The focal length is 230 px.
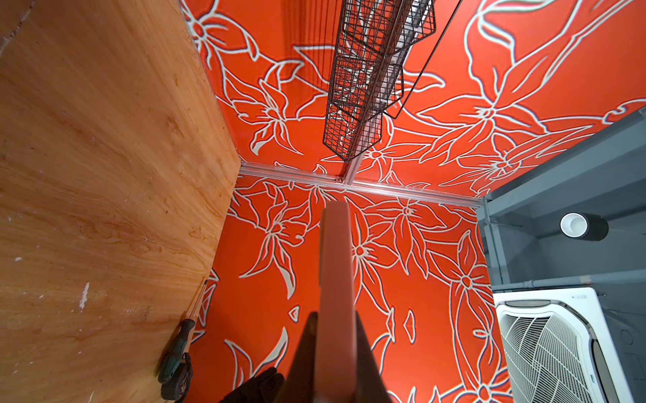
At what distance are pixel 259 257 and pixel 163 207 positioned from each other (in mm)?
396

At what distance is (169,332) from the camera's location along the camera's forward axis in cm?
46.9

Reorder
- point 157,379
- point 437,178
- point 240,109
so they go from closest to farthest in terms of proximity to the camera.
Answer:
1. point 157,379
2. point 240,109
3. point 437,178

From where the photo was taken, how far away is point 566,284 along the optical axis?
5.133 feet

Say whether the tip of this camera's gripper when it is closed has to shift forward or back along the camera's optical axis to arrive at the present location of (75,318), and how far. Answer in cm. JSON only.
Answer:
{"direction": "forward", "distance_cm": 17.0}

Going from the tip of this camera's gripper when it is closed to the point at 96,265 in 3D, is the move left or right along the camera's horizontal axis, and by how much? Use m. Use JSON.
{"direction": "left", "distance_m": 0.289}

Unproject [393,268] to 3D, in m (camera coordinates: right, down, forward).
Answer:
(0.227, 0.243, 0.785)

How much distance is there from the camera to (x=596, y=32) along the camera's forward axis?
374 mm

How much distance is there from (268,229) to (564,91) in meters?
0.831

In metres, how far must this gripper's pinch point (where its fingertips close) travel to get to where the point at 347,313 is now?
0.033

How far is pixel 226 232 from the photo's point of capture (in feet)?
2.514

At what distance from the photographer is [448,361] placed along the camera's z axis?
693 mm

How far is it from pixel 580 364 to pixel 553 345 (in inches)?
6.10

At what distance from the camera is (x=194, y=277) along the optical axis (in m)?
0.549

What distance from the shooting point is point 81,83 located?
0.239 meters

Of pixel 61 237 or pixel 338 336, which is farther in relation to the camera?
pixel 61 237

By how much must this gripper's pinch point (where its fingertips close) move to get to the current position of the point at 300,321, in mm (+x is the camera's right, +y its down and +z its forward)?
(-82, 313, 595)

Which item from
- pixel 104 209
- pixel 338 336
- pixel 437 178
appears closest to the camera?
pixel 338 336

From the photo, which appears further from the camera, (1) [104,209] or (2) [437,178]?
(2) [437,178]

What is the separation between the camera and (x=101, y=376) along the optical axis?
31.0 cm

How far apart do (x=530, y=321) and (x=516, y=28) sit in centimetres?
216.6

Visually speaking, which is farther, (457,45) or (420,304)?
(420,304)

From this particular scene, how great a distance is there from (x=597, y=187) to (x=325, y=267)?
9.917ft

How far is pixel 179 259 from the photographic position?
0.471m

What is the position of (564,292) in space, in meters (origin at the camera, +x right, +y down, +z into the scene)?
(1.608, 0.635, 1.545)

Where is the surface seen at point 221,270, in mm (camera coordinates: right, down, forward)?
(-339, 229, 719)

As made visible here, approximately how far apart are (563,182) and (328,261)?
108.04 inches
